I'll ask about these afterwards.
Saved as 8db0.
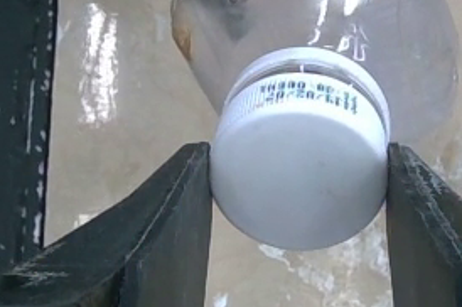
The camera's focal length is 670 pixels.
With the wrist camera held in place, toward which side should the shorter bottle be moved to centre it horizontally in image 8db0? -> left
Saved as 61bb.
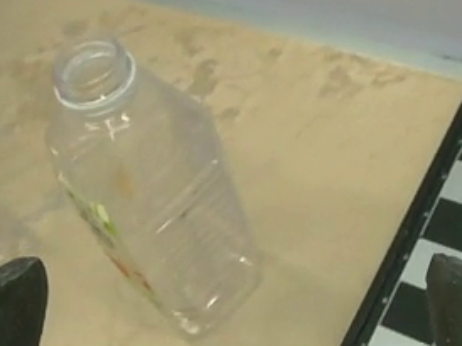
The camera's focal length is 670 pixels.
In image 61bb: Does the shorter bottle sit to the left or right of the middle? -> left
